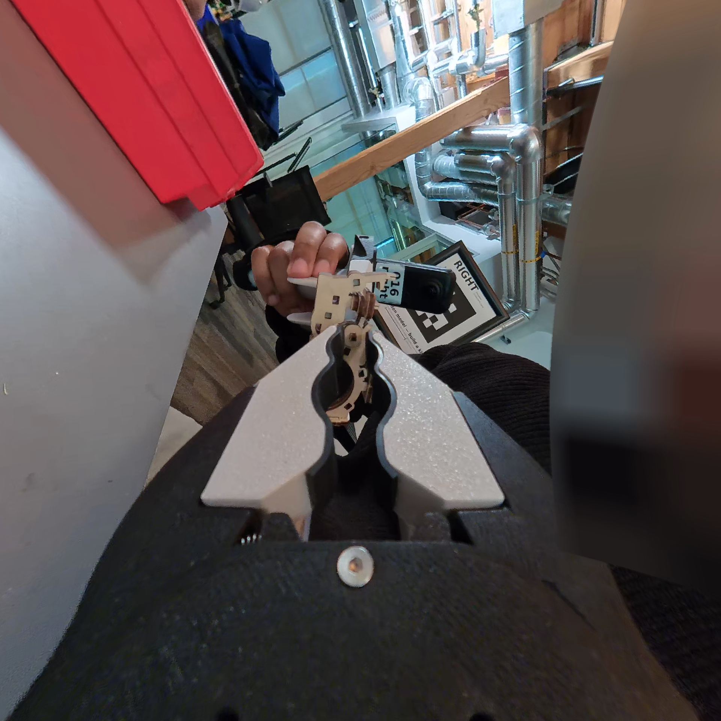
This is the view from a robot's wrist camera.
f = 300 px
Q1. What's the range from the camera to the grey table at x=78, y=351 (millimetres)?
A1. about 129 millimetres

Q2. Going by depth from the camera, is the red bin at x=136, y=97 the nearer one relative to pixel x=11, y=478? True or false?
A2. false

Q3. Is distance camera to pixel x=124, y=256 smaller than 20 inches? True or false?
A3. true

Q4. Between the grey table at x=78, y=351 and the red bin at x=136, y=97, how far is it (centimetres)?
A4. about 24.1 centimetres

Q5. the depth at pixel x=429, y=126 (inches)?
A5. about 100.3 inches

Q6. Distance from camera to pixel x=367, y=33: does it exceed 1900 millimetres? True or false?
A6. true

